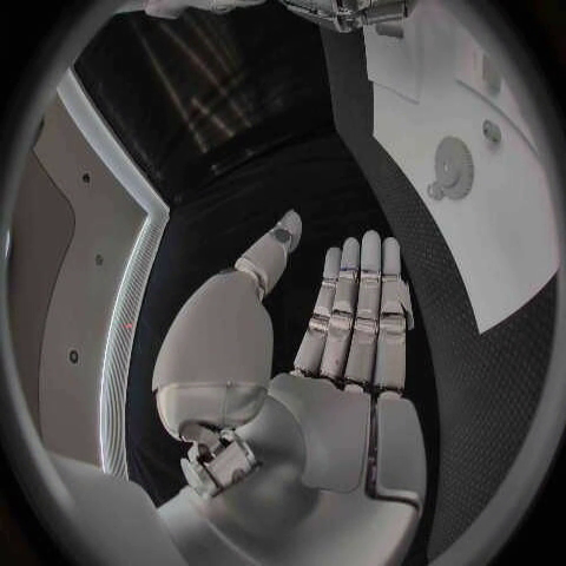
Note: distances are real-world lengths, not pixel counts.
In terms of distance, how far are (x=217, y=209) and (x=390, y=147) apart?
1242mm

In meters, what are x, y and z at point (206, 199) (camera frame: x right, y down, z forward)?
(-0.729, -0.624, 1.313)

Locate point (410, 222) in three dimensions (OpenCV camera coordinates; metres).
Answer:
(0.246, -0.096, 0.249)

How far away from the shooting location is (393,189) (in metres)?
0.288

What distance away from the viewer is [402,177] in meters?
0.236

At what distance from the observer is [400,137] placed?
198 mm

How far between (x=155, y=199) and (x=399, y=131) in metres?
1.956

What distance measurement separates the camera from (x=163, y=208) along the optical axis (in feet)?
4.493

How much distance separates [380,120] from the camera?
9.52 inches

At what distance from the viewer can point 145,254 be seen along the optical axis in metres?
1.163

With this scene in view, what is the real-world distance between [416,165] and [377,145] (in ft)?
0.531

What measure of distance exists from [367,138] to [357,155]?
0.126m

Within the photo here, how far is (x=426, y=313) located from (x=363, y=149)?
0.405 m

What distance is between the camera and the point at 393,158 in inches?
9.78

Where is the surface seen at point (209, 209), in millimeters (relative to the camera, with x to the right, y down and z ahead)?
(-652, -510, 1231)

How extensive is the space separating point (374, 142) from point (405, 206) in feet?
0.554

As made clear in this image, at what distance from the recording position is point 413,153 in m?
0.179

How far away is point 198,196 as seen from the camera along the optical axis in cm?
136.8
